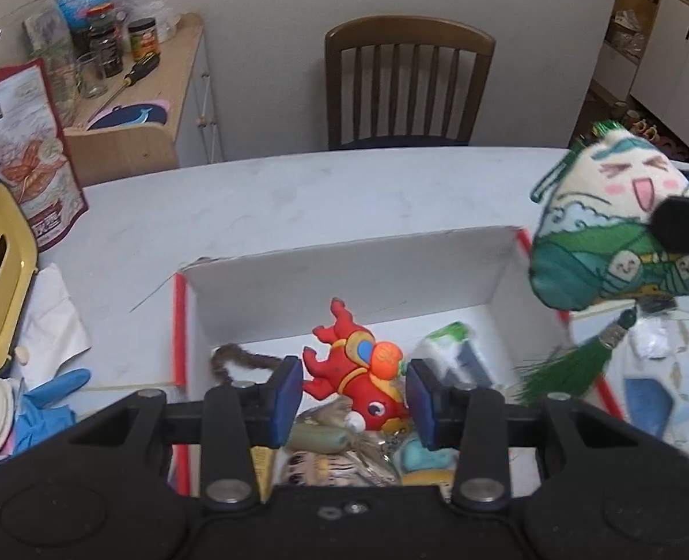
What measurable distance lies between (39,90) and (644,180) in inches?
20.08

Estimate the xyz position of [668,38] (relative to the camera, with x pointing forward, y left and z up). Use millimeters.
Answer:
(1687, -1907, 1413)

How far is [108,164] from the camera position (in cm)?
51.8

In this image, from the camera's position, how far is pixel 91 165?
511mm

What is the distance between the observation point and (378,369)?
15.6 cm

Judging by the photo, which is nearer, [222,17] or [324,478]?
[324,478]

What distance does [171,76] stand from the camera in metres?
0.683

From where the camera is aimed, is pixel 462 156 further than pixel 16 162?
Yes

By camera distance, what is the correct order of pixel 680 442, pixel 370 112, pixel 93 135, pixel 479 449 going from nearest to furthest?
pixel 479 449 → pixel 680 442 → pixel 93 135 → pixel 370 112

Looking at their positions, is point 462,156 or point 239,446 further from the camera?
point 462,156

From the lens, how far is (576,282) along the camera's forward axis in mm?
131

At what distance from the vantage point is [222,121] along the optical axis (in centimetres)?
114.2

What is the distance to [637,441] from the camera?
6.7 cm

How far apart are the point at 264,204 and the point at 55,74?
0.481 m

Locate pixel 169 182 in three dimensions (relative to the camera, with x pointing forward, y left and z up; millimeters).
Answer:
(525, 232, 126)

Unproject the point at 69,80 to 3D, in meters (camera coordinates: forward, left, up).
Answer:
(0.577, 0.482, 0.340)

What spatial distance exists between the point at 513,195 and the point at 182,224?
0.418 metres

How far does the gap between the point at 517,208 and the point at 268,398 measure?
485mm

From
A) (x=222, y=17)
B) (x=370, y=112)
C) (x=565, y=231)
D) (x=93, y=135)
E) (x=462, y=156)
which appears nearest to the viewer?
(x=565, y=231)

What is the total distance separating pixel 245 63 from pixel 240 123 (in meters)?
0.192

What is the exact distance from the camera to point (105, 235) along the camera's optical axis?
46.3cm

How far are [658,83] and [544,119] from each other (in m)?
1.460

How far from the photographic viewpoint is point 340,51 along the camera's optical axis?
0.921m
